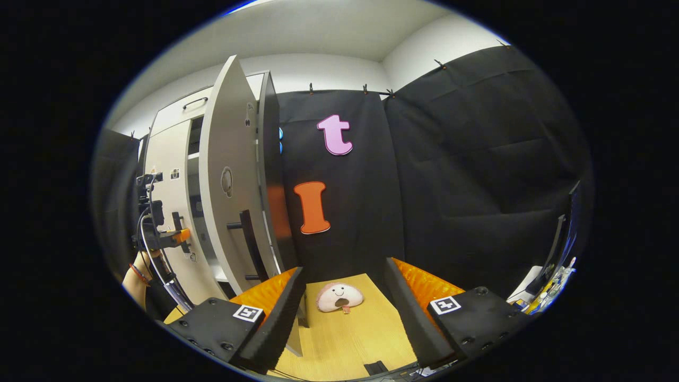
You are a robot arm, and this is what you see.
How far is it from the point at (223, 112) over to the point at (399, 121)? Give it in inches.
17.9 inches
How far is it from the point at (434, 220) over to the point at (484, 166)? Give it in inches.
7.5 inches
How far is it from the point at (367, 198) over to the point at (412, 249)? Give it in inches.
8.2 inches
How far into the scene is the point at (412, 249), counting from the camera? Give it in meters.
0.422 meters
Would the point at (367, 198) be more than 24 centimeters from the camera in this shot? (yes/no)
yes
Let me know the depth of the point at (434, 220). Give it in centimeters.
36.5 centimeters
